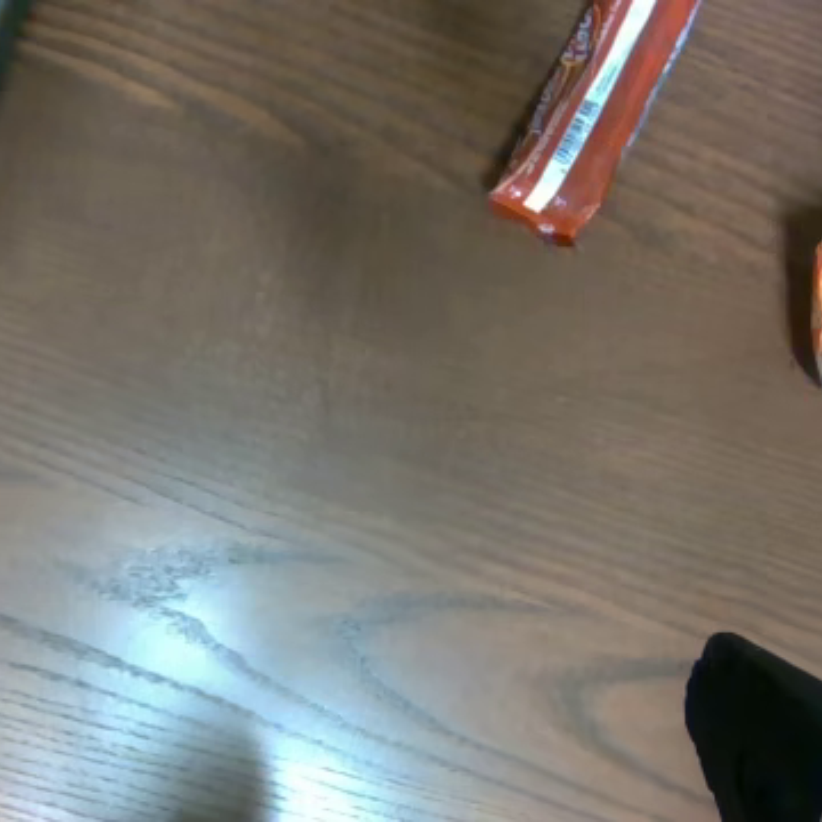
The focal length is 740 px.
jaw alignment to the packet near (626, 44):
right: 5.1 inches; up: 3.0 inches
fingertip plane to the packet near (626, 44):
11.5 inches
